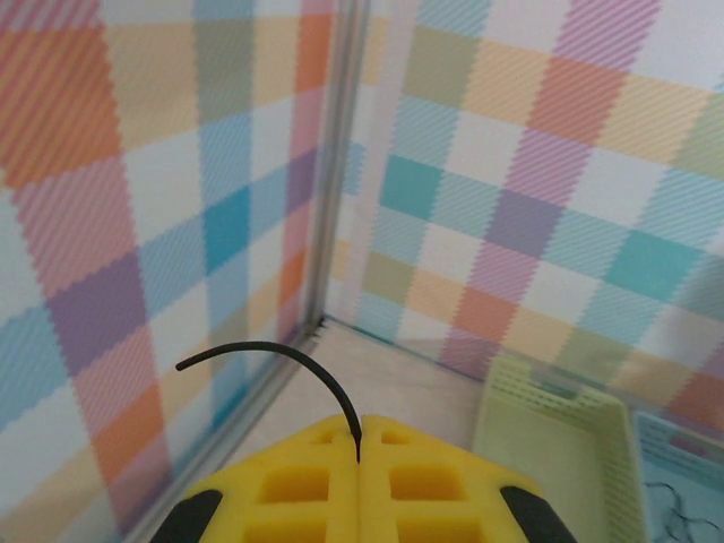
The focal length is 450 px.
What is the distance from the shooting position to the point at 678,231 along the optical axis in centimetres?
55.9

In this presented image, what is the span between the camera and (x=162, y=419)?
52.5cm

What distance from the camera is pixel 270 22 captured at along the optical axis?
0.444m

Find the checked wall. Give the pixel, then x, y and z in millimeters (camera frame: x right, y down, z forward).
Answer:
[136, 170], at (-176, -82, 353)

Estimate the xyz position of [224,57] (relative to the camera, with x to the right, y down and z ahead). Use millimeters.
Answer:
(-119, -196, 401)

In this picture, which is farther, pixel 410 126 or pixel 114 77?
pixel 410 126

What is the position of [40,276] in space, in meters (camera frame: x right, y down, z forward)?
(-0.221, 0.002, 0.308)

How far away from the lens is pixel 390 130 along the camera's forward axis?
64.7cm

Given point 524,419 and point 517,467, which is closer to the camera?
point 517,467

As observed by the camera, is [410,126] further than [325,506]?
Yes

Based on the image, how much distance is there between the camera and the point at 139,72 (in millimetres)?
324

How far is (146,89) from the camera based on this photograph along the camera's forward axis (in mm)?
335

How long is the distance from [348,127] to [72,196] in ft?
1.428

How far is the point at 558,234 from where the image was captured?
0.622m

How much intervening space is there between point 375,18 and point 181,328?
0.463 meters

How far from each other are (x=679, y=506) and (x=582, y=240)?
0.409m

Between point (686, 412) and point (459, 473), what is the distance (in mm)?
796

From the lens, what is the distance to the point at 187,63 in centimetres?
36.3

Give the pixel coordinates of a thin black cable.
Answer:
(283, 350)
